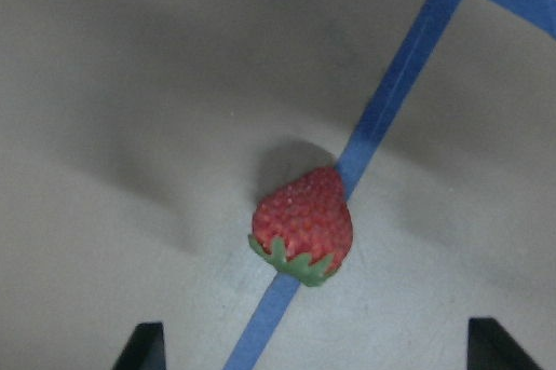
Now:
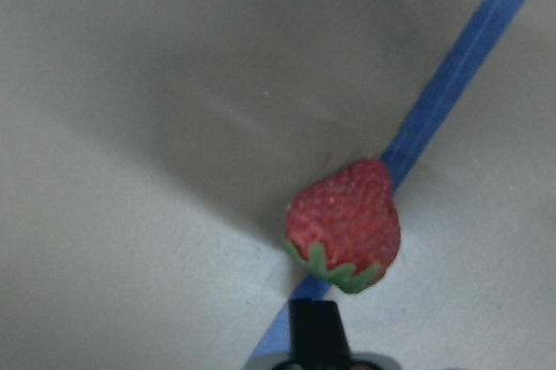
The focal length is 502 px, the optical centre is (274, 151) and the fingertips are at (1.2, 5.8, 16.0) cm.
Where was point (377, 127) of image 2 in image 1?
[329, 140]
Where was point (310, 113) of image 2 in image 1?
[271, 130]
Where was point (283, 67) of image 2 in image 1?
[245, 91]
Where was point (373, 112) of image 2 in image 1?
[325, 127]
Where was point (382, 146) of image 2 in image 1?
[335, 156]
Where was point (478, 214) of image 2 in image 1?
[424, 214]
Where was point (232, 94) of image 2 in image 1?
[202, 116]
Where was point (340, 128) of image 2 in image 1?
[298, 142]
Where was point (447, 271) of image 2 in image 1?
[402, 268]
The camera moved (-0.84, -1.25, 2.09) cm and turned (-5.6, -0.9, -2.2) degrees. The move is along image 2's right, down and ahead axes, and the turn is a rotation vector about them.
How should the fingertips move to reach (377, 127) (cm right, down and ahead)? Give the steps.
In image 1: (329, 140)
Lens distortion: small
Corrected for the turn = (329, 140) rotated by (5.6, 0.9, 2.2) degrees = (339, 93)
Parallax in x = 339 - 377 = -38 px
Pixels from centre = 339 - 274 = 65 px
Depth = (focal length * move right - pixels from centre * move ahead) / parallax = (502 * (-0.84) - 65 * 2.09) / (-38) = (-421.68 - 135.85) / (-38) = -557.53 / (-38) = 14.7 cm
Right of the camera = (x - centre x) * depth / focal length = (377 - 274) * 14.7 / 502 = 3.0 cm
Down from the camera = (y - centre y) * depth / focal length = (127 - 151) * 14.7 / 502 = -0.7 cm
Offset = (right, down, depth) - fingertips = (3.0, -0.7, 14.7) - (1.2, 5.8, 16.0) = (1.8, -6.5, -1.3) cm
Between the fingers? no
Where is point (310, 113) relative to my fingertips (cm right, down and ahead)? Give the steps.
In image 1: (271, 130)
Lens distortion: small
Corrected for the turn = (271, 130) rotated by (5.6, 0.9, 2.2) degrees = (281, 81)
Parallax in y = 81 - 113 = -32 px
Pixels from centre = 81 - 151 = -70 px
Depth = (focal length * move down - pixels from centre * move ahead) / parallax = (502 * (-1.25) - (-70) * 2.09) / (-32) = (-627.5 - (-146.3)) / (-32) = -481.2 / (-32) = 15.0 cm
Right of the camera = (x - centre x) * depth / focal length = (310 - 274) * 15.0 / 502 = 1.1 cm
Down from the camera = (y - centre y) * depth / focal length = (113 - 151) * 15.0 / 502 = -1.1 cm
Offset = (right, down, depth) - fingertips = (1.1, -1.1, 15.0) - (1.2, 5.8, 16.0) = (-0.1, -6.9, -1.0) cm
Between the fingers? no
